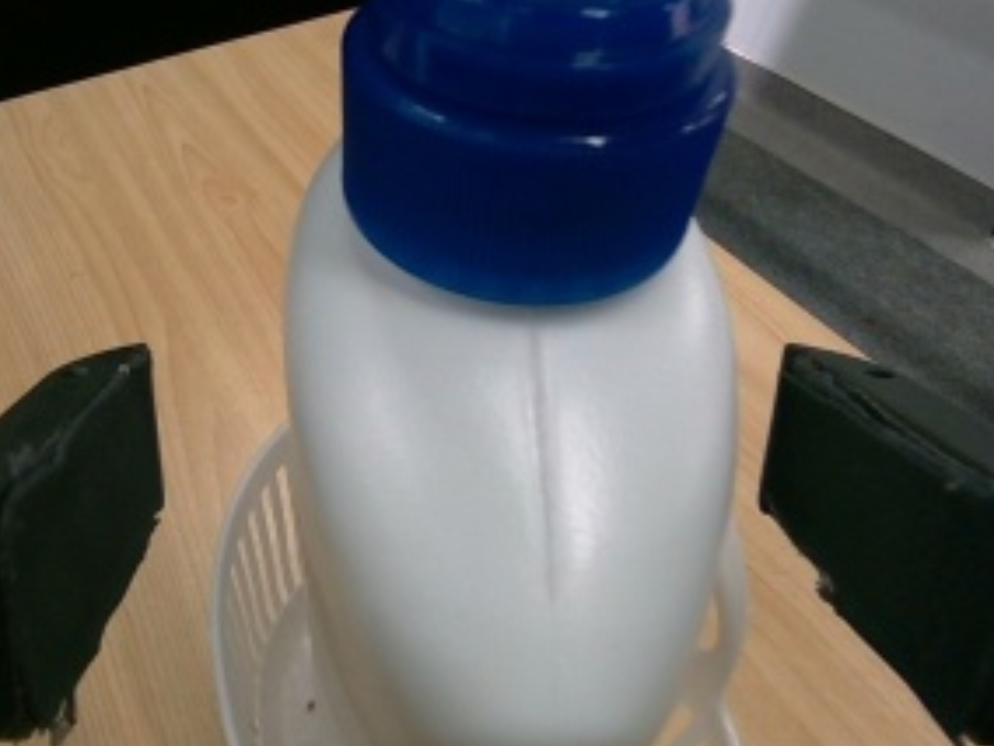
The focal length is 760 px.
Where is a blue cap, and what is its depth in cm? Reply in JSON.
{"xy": [537, 92], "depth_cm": 5.9}
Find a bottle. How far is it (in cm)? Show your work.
Pixel: (512, 362)
Edges: (288, 339), (729, 339)
Span in pixels = 729 - 288 = 441 px
Actual span: about 4.3 cm
Depth = focal length * actual span / span in pixels = 760 * 4.3 / 441 = 7.4 cm
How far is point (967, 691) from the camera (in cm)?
6.5
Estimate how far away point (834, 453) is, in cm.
7.9
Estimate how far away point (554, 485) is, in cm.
6.4
